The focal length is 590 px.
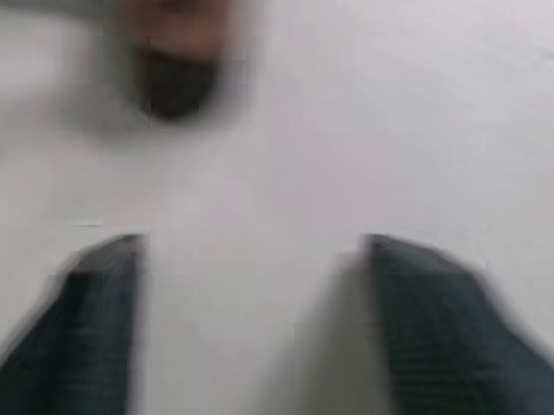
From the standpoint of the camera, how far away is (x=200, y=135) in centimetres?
11.1

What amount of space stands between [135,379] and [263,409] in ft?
0.07

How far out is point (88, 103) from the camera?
110 millimetres

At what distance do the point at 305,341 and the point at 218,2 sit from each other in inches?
2.51

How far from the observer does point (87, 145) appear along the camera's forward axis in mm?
106

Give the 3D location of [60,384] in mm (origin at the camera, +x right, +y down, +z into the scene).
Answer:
(-25, 21, 66)

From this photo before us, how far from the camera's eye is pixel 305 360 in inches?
3.75

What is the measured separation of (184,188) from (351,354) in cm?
4.0

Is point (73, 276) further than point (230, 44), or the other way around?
point (230, 44)

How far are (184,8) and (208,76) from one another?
0.01 meters

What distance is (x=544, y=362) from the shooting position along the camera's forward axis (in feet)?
0.24

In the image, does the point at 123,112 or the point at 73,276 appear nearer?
the point at 73,276

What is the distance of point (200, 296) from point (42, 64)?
57 millimetres

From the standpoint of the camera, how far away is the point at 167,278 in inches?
3.81

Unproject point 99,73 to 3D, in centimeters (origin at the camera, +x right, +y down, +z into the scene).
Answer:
(-3.5, -2.7, 11.3)

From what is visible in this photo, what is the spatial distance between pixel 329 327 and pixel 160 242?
0.103ft

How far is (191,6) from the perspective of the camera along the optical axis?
10.9 cm

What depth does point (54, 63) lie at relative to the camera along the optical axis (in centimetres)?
11.3

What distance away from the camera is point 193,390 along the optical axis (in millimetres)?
89

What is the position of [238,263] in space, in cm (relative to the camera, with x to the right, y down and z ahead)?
(-0.7, 1.0, 10.1)
